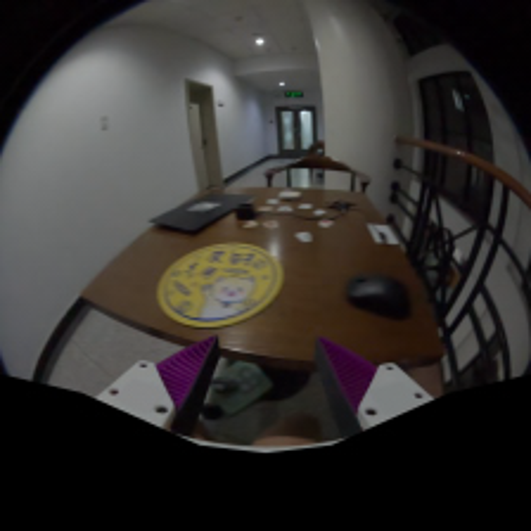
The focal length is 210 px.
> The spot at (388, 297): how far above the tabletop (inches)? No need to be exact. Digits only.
1
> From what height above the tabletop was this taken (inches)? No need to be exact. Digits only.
9
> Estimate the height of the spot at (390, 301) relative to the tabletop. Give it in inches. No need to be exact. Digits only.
1
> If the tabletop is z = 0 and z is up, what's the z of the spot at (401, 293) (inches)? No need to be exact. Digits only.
1
